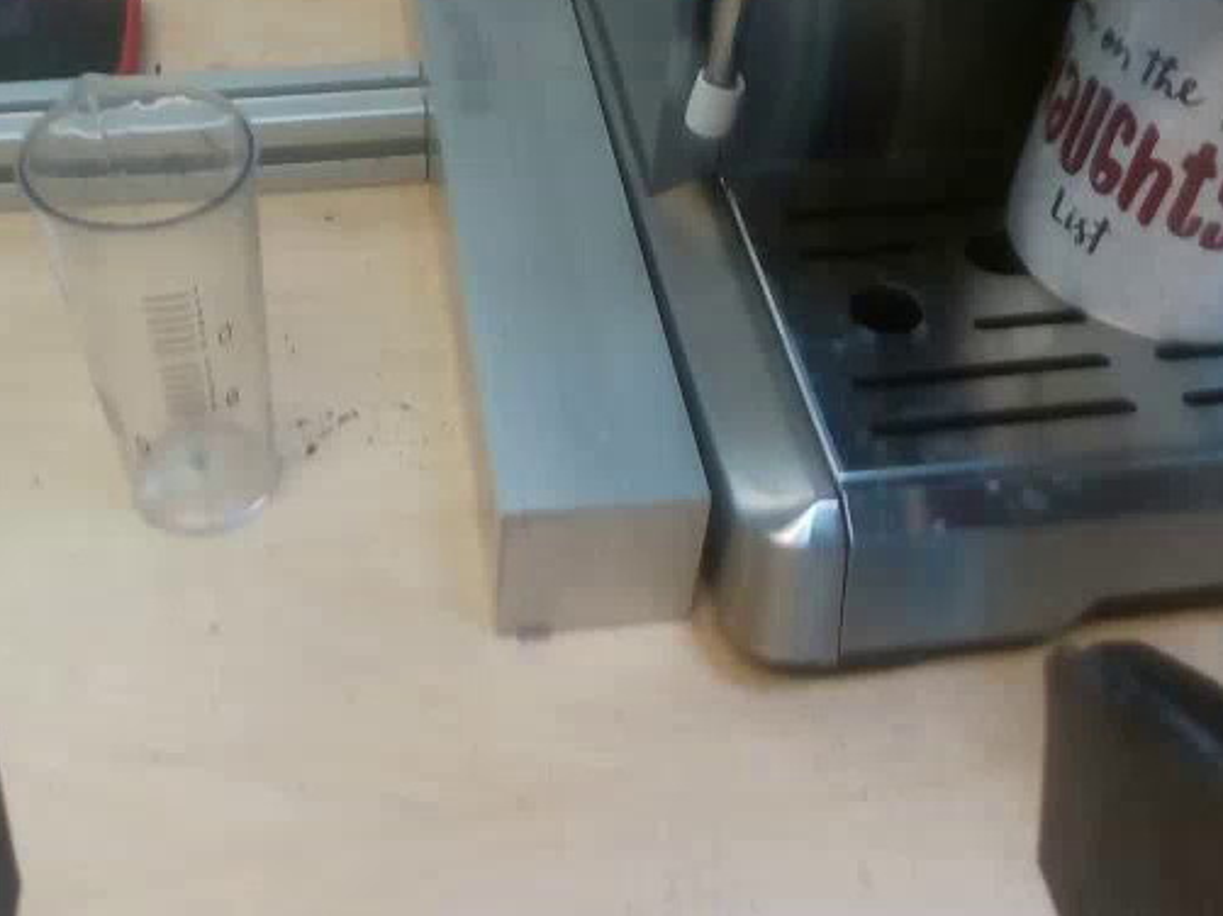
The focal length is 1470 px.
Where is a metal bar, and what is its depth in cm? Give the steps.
Pixel: (532, 247)
Opposite edges: (449, 225), (628, 200)
Apparent size = √((628 - 449)² + (225 - 200)²) = 181 px
Physical size ≈ 5.2 cm
Depth = focal length × physical size / apparent size = 1470 × 5.2 / 181 = 42.2 cm
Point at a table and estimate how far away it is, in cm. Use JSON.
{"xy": [166, 661], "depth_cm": 37.7}
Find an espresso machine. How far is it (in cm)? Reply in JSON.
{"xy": [788, 539], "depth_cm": 34.5}
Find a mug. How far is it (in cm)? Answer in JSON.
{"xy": [1141, 125], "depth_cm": 34.2}
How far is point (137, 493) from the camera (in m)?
0.397
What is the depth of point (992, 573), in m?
0.355
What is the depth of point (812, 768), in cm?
35.9
